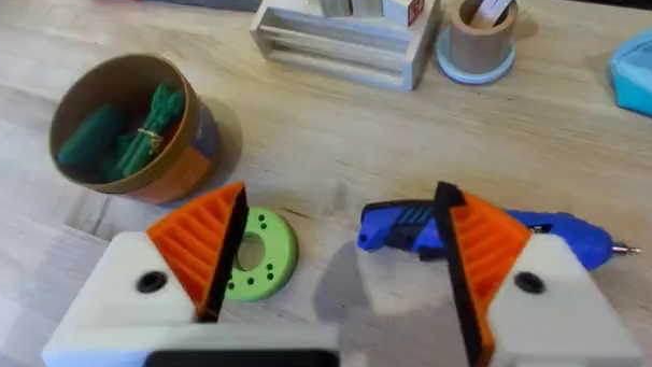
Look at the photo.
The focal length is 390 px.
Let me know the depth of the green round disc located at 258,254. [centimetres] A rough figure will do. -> The depth is 39 cm.
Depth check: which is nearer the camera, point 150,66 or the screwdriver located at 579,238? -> The screwdriver located at 579,238 is nearer.
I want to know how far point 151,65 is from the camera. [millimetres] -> About 389 mm.
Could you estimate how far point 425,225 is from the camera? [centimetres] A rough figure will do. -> About 33 cm.
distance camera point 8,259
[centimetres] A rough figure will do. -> I'd say 45 cm.
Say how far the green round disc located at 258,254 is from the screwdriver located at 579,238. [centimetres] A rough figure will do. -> ~28 cm
